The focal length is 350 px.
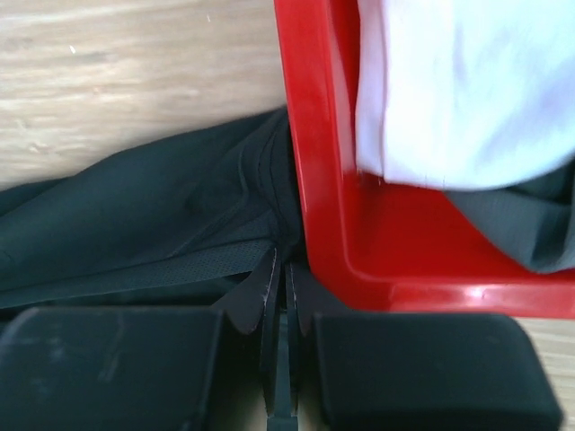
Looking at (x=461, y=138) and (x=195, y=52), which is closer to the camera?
(x=461, y=138)

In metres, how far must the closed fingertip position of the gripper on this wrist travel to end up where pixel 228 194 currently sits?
0.057

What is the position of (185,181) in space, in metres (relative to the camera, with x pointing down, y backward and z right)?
(-0.019, -0.197, -0.058)

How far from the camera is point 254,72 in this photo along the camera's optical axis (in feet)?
0.567

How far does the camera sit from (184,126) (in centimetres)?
19.3

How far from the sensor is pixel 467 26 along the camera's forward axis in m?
0.092

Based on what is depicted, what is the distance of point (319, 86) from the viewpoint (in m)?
0.098

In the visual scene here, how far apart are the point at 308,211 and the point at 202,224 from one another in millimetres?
101

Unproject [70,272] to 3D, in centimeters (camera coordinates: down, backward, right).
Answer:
(3.9, -23.5, -14.7)

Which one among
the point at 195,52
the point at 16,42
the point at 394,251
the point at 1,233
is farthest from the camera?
the point at 1,233

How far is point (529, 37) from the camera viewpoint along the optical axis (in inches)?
3.43

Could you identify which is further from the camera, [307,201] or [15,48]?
[15,48]

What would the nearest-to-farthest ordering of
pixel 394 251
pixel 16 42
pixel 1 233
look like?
1. pixel 394 251
2. pixel 16 42
3. pixel 1 233

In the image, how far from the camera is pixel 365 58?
0.111 metres

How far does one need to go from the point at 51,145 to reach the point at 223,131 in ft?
0.399

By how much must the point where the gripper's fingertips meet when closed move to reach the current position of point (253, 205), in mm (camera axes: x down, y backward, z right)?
(-23, -31, -15)

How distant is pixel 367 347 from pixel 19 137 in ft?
0.896

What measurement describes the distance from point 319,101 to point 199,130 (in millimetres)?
107

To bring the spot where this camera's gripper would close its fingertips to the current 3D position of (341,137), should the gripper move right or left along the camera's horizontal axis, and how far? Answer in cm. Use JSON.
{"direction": "right", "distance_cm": 1.9}

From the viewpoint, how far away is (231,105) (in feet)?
0.597

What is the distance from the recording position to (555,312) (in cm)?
9.7

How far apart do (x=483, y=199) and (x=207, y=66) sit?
142 millimetres

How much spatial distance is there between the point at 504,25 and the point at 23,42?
240 mm

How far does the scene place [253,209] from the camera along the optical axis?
0.180 metres

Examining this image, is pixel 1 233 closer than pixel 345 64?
No

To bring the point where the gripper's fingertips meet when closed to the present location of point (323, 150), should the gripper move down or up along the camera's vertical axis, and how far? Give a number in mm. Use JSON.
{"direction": "up", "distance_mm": 37}

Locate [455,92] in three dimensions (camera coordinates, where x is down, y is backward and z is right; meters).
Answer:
(-0.035, -0.099, 0.047)
